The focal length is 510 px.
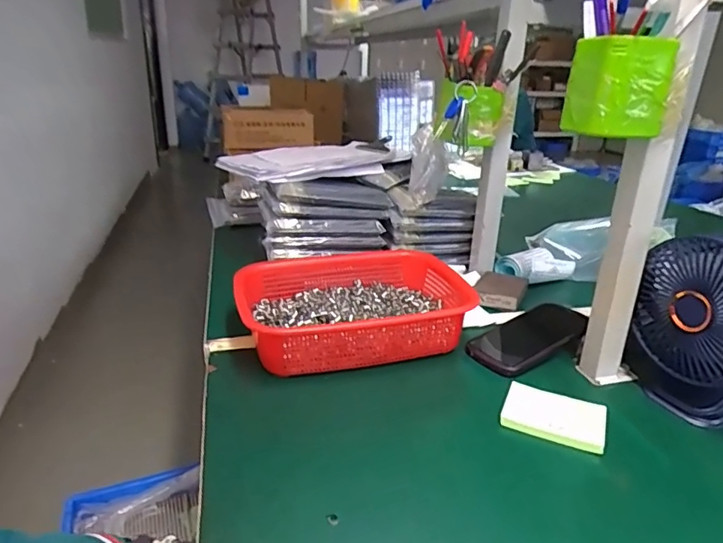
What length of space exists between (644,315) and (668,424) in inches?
4.54

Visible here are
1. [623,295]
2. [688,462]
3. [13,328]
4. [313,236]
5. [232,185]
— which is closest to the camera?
[688,462]

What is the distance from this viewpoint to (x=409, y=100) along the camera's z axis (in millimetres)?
1955

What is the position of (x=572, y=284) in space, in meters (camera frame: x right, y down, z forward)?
(0.373, 0.023, 0.900)

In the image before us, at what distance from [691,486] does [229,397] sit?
455 mm

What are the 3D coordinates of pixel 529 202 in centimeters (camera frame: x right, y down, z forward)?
(59.2, -24.5, 180.1)

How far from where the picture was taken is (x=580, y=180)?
5.750ft

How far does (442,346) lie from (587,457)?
200 mm

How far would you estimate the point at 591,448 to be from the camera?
488 mm

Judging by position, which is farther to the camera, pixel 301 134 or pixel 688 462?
pixel 301 134

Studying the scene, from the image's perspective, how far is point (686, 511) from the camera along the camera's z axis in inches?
16.76

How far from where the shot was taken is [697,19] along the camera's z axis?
447mm

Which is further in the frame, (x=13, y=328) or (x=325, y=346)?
(x=13, y=328)

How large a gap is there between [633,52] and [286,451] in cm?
47.6

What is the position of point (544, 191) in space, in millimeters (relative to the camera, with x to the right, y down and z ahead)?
(646, -281, 1796)

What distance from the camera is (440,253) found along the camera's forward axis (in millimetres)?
873

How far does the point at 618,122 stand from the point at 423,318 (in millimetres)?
278

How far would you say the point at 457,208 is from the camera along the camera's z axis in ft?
2.830

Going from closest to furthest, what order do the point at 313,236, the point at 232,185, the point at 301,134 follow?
the point at 313,236, the point at 232,185, the point at 301,134

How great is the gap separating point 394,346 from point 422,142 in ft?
1.222

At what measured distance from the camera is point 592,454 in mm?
484

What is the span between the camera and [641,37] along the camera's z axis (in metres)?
0.428

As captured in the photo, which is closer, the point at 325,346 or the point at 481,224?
the point at 325,346
